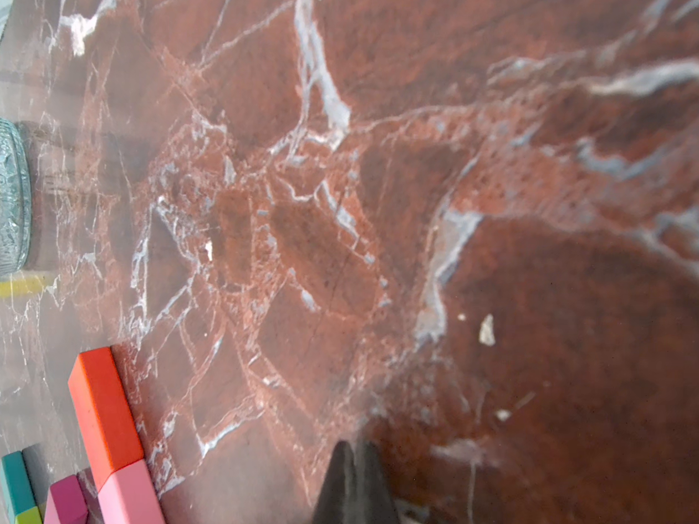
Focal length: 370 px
Please estimate the real-world length of the red block located at [103, 412], taking its longest visible dimension. [centimetres]
5.8 cm.

Which of these two is further from the camera: the lime green block located at [29, 523], the red block located at [103, 412]?
The lime green block.

